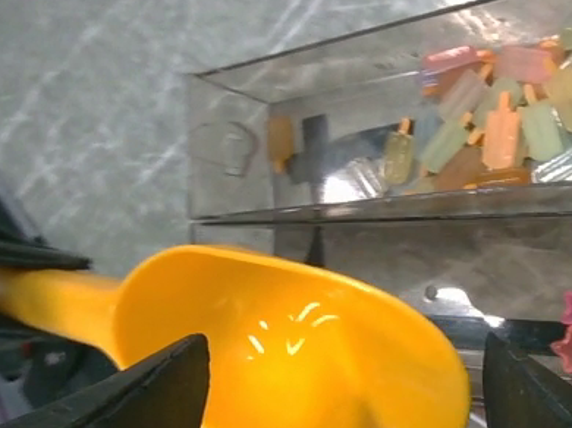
The lateral offset of the yellow scoop at 338,383 from the gripper fingertips is 0.2 cm left.
